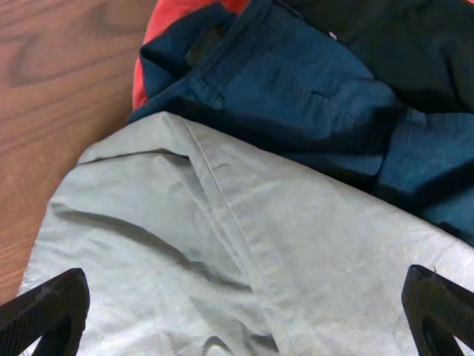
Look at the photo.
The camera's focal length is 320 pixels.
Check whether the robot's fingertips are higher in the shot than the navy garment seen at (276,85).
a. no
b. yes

a

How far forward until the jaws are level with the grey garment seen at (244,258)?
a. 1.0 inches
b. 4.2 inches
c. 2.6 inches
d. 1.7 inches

b

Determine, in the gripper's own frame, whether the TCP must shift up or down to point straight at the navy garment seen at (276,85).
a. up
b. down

a

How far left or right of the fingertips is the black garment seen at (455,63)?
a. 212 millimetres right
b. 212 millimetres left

a

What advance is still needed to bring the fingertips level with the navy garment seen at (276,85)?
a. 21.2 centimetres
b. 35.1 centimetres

a

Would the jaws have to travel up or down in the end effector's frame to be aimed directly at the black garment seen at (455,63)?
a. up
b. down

a

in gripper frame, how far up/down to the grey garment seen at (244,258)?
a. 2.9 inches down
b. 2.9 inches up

a

